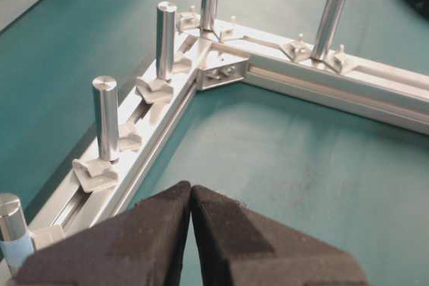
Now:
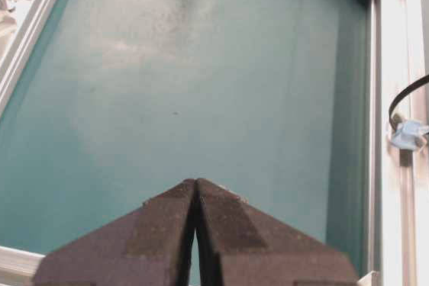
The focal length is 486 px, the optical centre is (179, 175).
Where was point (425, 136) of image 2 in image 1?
out of view
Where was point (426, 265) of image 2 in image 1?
out of view
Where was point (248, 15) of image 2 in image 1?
[388, 197]
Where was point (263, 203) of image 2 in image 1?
out of view
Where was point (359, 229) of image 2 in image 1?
out of view
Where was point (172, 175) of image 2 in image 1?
out of view
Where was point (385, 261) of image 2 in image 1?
out of view
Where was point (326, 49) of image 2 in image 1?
out of view
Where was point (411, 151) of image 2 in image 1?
out of view
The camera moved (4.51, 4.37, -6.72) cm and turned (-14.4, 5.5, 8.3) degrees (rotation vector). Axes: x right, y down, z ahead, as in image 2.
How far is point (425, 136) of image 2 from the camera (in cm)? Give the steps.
Match in image 1: out of view, so can't triangulate
Depth ≈ 29.1 cm
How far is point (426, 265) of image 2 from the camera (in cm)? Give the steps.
Match in image 1: out of view, so can't triangulate
Depth ≈ 25.6 cm
